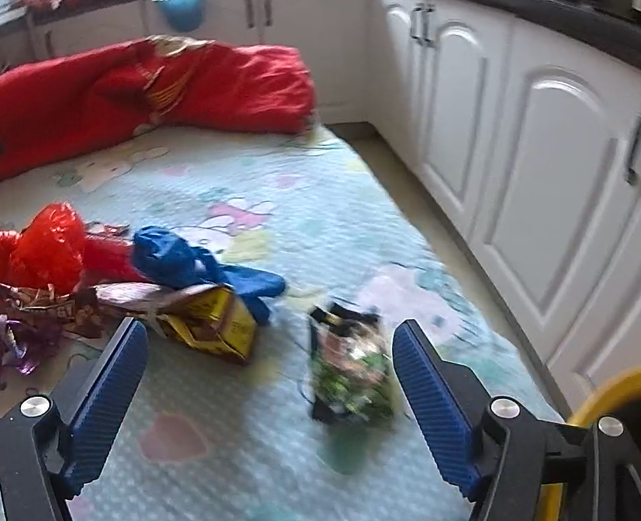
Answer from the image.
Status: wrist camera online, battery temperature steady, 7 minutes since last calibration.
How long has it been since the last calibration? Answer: It has been 7 minutes since the last calibration.
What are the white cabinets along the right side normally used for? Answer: Storing household items
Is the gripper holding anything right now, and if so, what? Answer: Nothing, the jaws are empty
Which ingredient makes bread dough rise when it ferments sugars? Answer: Yeast
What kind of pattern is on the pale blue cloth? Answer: Cartoon animals and hearts
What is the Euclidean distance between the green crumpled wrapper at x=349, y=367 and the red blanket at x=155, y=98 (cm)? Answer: Approx. 40 cm
